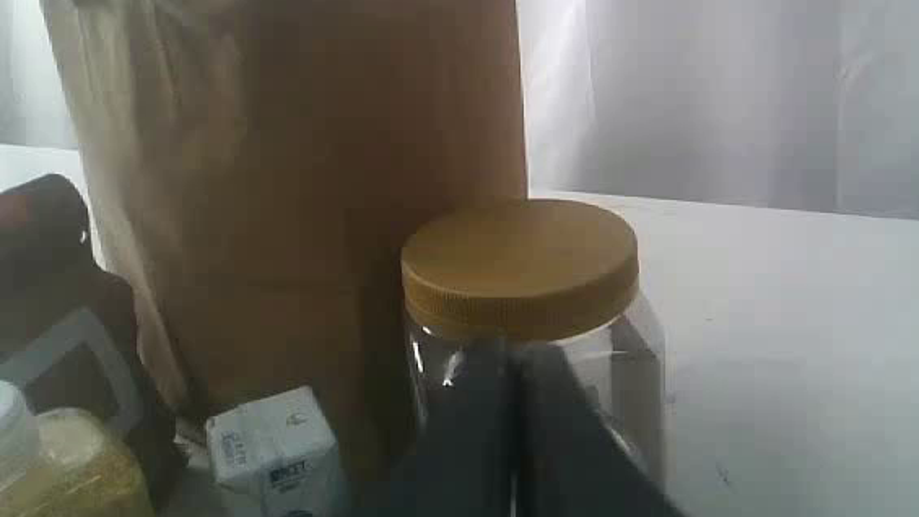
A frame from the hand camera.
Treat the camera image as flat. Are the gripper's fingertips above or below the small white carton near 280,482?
The gripper's fingertips appear above the small white carton near 280,482 in the camera image.

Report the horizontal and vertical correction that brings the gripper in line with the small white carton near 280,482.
Shift it 8.4 centimeters to the left and 13.1 centimeters down.

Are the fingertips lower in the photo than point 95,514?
Nope.

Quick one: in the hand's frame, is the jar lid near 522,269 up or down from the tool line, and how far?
The TCP, moving up or down in the end effector's frame to center on the jar lid near 522,269, needs to go 6.1 centimeters down.

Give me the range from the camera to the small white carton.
Maybe 29.3 centimeters.

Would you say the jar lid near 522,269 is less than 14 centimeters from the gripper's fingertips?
Nope.

